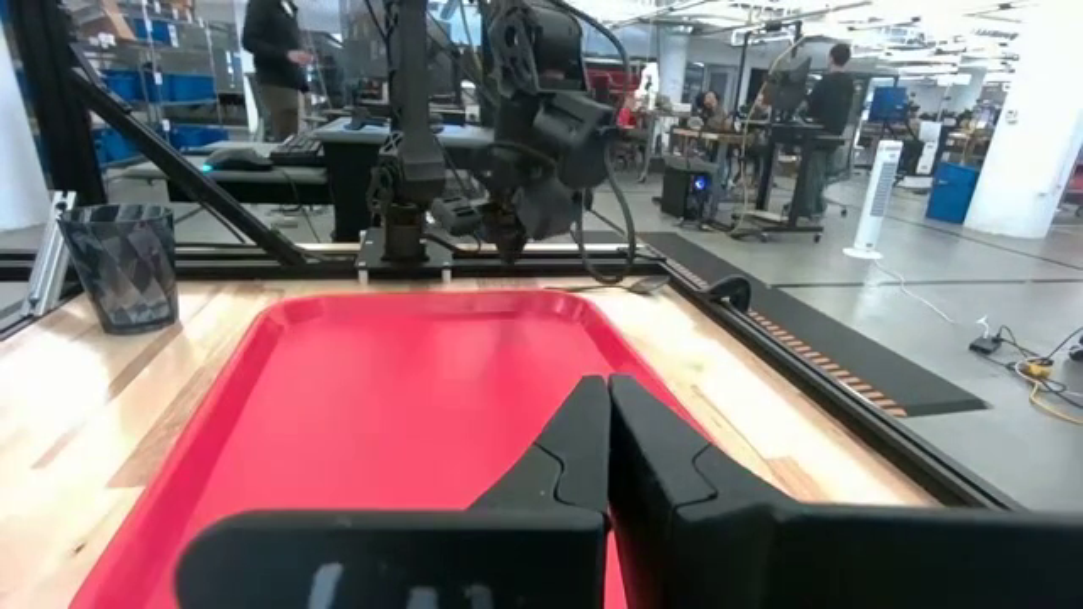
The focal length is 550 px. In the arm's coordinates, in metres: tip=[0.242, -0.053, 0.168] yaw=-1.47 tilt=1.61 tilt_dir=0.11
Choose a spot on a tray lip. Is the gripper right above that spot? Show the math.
Tray lip: pixel (148, 493)
Going straight down, the gripper lands: below the image
Gap right in the image ≈ -0.214 m
Gap up in the image ≈ 0.145 m
Image right, in the arm's axes = (cos(yaw), sin(yaw)) = (cos(-1.47), sin(-1.47)) = (0.101, -0.995)
Image up, in the arm's axes = (-sin(yaw), cos(yaw)) = (0.995, 0.101)
Move = gap right × image right + gap up × image up = -0.214 × (0.101, -0.995) + 0.145 × (0.995, 0.101) = (0.123, 0.228) m
New position = tip + move = (0.242, -0.053) + (0.123, 0.228) = (0.365, 0.175) m
Distance to move = √(0.123² + 0.228²) = 0.259 m
Lined up (within 0.02 m)? 0.259 ≥ 0.02, so no
